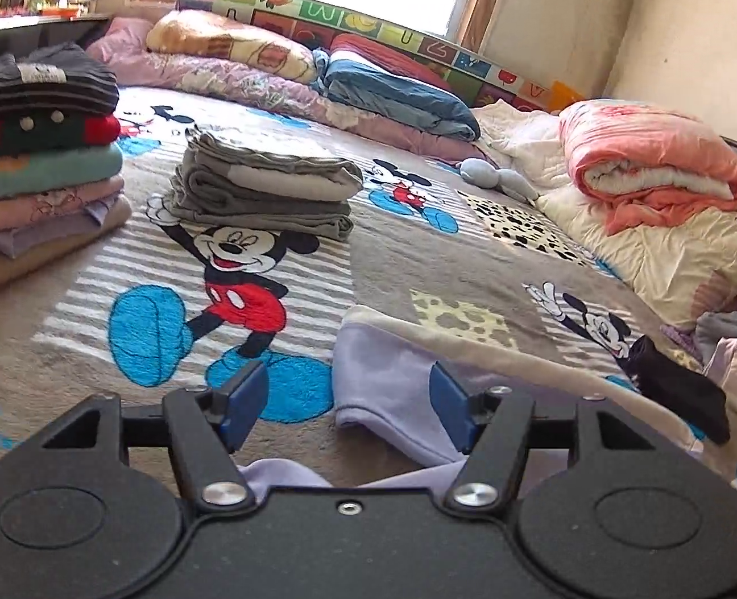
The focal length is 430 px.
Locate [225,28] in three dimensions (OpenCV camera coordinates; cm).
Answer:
(-48.3, -91.7, 117.0)

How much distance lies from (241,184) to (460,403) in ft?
1.596

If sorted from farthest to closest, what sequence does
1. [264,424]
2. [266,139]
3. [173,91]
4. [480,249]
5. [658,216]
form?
1. [173,91]
2. [658,216]
3. [480,249]
4. [266,139]
5. [264,424]

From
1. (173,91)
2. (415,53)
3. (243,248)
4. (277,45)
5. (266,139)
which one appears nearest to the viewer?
(243,248)

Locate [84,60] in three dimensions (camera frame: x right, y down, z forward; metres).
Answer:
(-0.315, -0.261, 0.335)

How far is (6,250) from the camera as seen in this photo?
11.06 inches

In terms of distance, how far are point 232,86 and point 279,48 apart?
0.755ft

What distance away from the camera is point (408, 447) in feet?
0.996

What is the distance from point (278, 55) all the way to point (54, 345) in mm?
1235

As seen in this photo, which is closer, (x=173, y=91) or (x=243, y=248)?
(x=243, y=248)

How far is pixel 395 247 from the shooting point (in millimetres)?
628

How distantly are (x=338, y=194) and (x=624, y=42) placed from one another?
6.596 feet

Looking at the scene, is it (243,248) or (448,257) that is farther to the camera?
(448,257)

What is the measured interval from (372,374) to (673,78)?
1.879 metres

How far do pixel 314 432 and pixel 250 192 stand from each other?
34.9cm

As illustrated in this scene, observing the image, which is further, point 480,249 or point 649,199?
point 649,199

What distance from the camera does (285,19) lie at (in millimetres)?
1390

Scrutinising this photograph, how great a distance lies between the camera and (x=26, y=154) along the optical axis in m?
0.283

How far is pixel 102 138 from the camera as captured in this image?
0.351 metres

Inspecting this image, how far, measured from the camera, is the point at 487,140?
1.376 meters

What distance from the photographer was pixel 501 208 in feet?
3.425

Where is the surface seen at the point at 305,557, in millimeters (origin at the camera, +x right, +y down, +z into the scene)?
(-8, 35, 50)

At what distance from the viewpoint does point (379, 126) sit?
4.081ft
